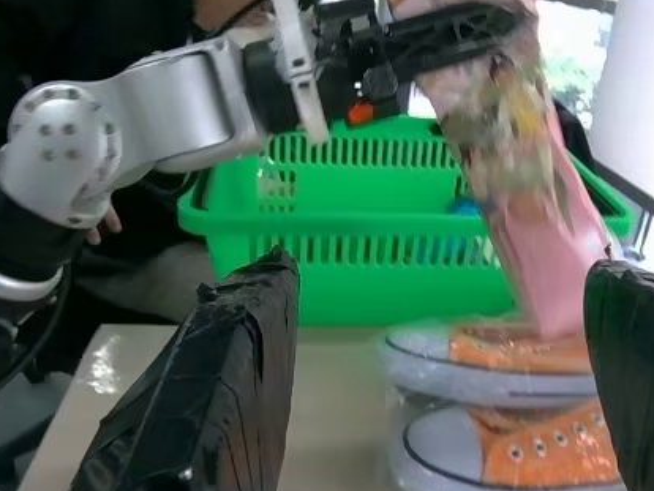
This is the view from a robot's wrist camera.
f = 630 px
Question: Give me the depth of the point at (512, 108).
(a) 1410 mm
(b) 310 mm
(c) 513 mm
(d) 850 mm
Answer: (b) 310 mm

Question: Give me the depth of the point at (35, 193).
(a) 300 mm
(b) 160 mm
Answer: (a) 300 mm

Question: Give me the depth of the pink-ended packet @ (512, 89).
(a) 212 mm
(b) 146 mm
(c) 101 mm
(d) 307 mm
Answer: (d) 307 mm

